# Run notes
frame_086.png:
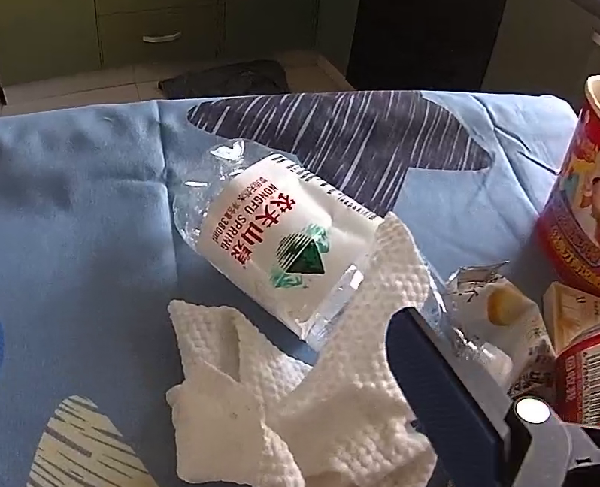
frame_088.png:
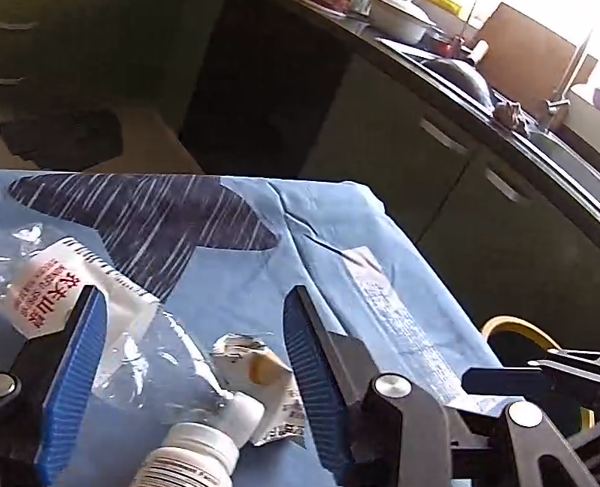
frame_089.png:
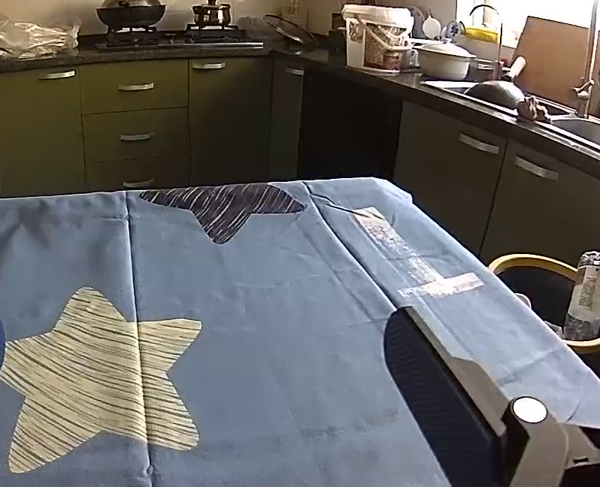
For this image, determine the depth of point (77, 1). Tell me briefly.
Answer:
Depth: 1838 mm.
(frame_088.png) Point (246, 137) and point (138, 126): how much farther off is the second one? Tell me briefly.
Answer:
About 392 mm further away.
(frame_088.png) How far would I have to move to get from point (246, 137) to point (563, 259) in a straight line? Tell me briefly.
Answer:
Roughly 992 mm in a straight line.
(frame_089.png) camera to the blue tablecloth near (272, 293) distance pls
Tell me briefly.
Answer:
I'd estimate 484 mm.
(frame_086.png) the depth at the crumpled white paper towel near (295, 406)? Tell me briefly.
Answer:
I'd say 157 mm.
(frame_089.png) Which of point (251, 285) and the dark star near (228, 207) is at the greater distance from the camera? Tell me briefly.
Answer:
The dark star near (228, 207) is deeper.
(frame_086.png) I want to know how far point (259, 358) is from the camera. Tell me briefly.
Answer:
Depth: 187 mm.
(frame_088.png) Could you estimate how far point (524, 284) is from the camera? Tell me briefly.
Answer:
847 mm or so.
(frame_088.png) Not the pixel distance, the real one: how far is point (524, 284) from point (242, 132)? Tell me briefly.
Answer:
Just about 957 mm.
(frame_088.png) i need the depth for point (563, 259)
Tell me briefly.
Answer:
Roughly 780 mm from the viewpoint.
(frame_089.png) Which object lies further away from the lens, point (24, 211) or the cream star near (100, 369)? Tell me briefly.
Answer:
Point (24, 211) sits farther back.
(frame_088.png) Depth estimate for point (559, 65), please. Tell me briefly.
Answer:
Around 1137 mm.
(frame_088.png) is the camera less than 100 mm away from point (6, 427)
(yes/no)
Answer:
yes
